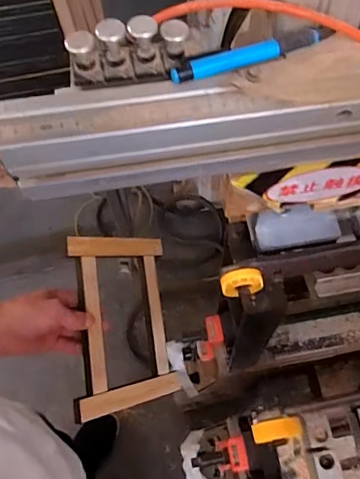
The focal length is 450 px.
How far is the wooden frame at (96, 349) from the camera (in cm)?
67.1
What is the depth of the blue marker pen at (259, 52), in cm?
32.2
